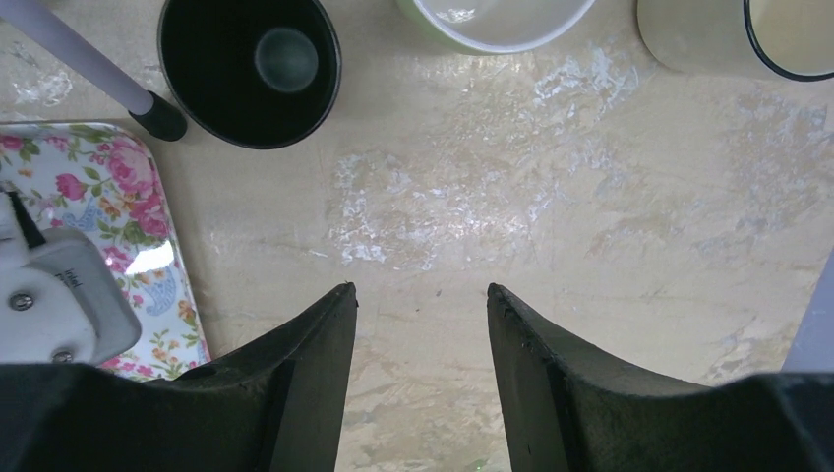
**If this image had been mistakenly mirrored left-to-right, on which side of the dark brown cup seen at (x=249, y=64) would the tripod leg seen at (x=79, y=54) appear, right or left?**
right

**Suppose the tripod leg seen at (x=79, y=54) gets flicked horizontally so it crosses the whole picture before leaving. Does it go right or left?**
right

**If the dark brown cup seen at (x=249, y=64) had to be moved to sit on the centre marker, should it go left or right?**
right

